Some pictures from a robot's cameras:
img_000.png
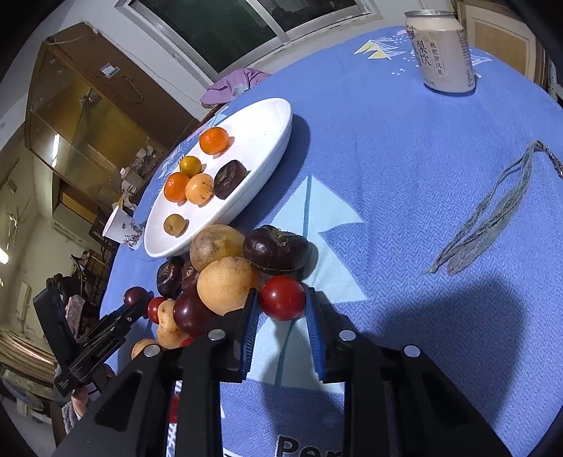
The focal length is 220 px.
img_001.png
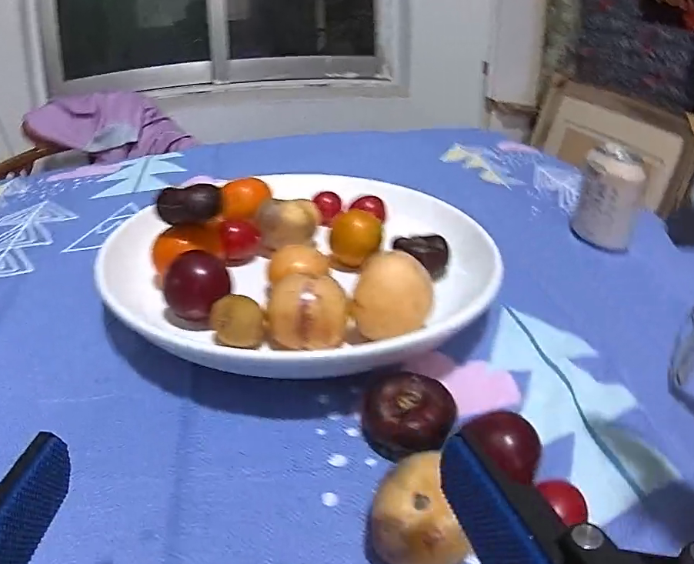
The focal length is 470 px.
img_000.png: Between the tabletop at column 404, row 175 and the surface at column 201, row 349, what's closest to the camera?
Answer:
The nearer one is the surface at column 201, row 349.
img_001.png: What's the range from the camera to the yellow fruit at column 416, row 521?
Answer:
14.4 cm from the camera.
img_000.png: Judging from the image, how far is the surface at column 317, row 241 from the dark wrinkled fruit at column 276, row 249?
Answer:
That's roughly 3.7 cm.
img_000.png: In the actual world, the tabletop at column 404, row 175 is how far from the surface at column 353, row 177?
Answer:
4.0 cm
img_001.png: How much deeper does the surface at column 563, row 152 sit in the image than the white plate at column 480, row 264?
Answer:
About 111.9 cm further away.
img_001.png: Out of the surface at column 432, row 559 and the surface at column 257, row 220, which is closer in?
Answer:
The surface at column 432, row 559 is closest.
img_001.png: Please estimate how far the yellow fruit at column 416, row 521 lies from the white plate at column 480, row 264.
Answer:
Around 18.9 cm, point to point.
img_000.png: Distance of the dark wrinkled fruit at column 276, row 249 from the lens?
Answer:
Roughly 12.2 cm from the viewpoint.
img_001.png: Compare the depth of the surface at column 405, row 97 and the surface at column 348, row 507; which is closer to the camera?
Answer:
The surface at column 348, row 507, it seems.
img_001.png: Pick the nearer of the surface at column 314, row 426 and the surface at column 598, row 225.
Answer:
The surface at column 314, row 426 is closer to the camera.
